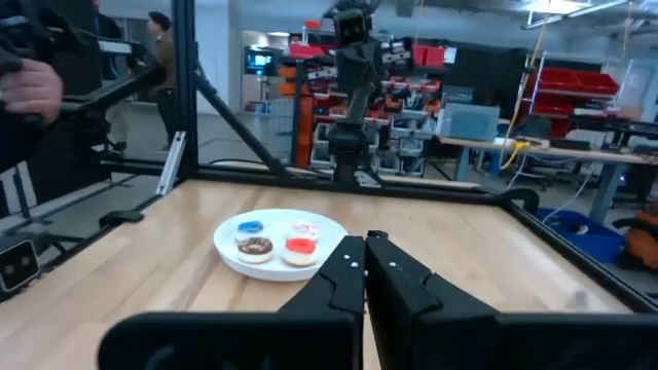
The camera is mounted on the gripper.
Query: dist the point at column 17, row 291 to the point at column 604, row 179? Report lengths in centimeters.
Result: That's roughly 343.1 cm.
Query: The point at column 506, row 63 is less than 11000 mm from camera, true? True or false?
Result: True.
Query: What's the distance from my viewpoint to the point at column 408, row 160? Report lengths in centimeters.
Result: Estimated at 240.2 cm.
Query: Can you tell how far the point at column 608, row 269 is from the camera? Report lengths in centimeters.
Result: Approximately 47.9 cm.
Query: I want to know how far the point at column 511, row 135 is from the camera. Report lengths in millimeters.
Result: Depth: 2569 mm.
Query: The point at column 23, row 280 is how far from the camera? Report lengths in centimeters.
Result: Its depth is about 35.3 cm.
